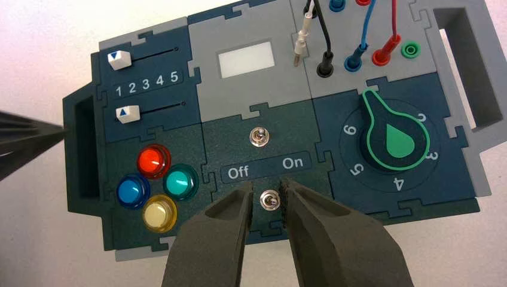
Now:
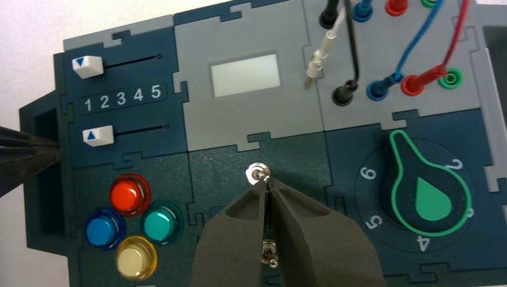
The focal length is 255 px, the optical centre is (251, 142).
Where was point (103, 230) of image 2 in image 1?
[131, 191]
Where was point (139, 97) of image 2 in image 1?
[160, 82]
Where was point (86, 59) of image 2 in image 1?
[118, 53]
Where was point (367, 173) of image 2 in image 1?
[349, 130]
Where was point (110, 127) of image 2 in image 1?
[137, 106]
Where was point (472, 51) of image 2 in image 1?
[426, 28]
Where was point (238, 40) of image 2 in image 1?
[240, 33]
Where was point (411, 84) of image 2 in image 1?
[379, 56]
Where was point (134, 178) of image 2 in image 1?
[157, 147]
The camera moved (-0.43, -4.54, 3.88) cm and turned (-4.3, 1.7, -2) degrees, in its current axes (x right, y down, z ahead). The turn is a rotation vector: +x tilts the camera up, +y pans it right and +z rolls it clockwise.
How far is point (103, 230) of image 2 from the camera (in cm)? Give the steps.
In image 1: (131, 191)
Lens distortion: small
Corrected for the turn = (131, 191) rotated by (4.3, -1.7, 2) degrees = (122, 168)
Parallax in y = 168 - 230 = -62 px
Pixels from centre = 168 - 142 = 26 px
Depth = (focal length · move down - pixels from centre · move ahead) / parallax = (255 · (-4.54) - 26 · 3.88) / (-62) = (-1157.7 - 100.88) / (-62) = -1258.58 / (-62) = 20.3 cm
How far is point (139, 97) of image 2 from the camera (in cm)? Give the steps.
In image 1: (160, 82)
Lens distortion: small
Corrected for the turn = (160, 82) rotated by (4.3, -1.7, 2) degrees = (152, 57)
Parallax in y = 57 - 97 = -40 px
Pixels from centre = 57 - 142 = -85 px
Depth = (focal length · move down - pixels from centre · move ahead) / parallax = (255 · (-4.54) - (-85) · 3.88) / (-40) = (-1157.7 - (-329.8)) / (-40) = -827.9 / (-40) = 20.7 cm
